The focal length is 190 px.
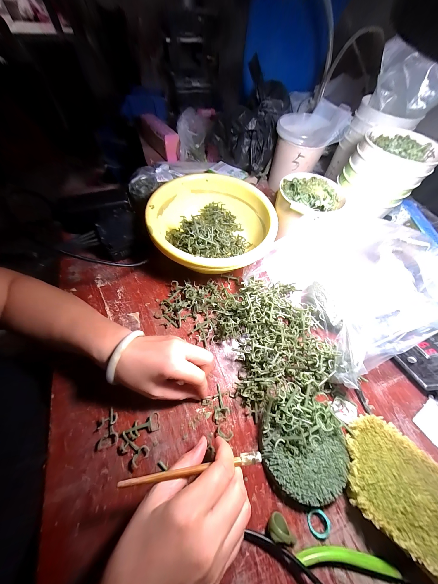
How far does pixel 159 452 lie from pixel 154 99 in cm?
99.8

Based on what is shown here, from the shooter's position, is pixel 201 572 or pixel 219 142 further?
pixel 219 142

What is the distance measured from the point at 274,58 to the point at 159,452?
2.955 ft

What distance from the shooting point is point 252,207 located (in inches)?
15.54

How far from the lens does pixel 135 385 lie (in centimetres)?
21.8

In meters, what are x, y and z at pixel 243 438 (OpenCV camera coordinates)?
(0.031, 0.191, 0.244)

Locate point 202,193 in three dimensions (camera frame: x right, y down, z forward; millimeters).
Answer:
(-35, -215, 409)

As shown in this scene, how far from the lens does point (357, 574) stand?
0.195m

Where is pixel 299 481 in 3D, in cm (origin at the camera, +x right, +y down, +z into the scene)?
(9.0, 21.3, 21.0)

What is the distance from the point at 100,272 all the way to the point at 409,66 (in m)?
0.639

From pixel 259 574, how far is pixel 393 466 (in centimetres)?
17.9

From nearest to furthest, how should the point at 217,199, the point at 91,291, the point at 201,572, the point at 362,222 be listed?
the point at 201,572 < the point at 362,222 < the point at 91,291 < the point at 217,199

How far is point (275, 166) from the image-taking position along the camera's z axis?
0.491m

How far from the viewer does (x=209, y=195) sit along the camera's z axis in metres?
0.414

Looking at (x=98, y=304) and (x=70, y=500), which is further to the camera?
(x=98, y=304)

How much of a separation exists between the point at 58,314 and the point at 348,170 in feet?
1.667

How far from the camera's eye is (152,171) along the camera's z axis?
409 millimetres

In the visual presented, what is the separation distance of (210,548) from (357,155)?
50.6 cm

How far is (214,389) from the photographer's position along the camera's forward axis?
27.1 cm

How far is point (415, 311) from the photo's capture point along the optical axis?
247 mm

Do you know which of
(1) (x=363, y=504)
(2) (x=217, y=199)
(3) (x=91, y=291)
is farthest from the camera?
(2) (x=217, y=199)

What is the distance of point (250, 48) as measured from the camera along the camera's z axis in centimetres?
48.1

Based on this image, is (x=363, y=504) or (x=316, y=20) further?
(x=316, y=20)
